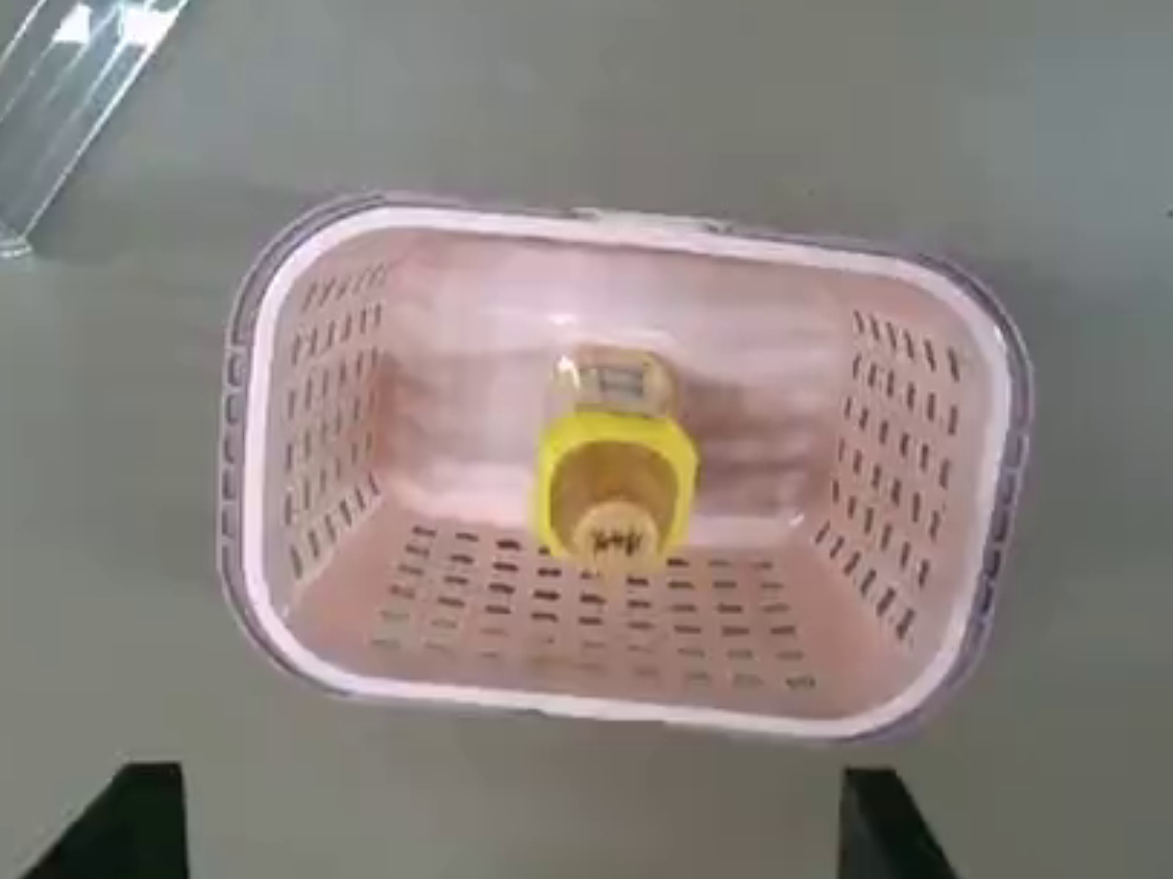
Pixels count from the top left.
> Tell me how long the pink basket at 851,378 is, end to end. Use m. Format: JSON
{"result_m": 0.30}
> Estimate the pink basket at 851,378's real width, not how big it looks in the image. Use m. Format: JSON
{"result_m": 0.20}
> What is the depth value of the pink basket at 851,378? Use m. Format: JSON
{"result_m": 0.56}
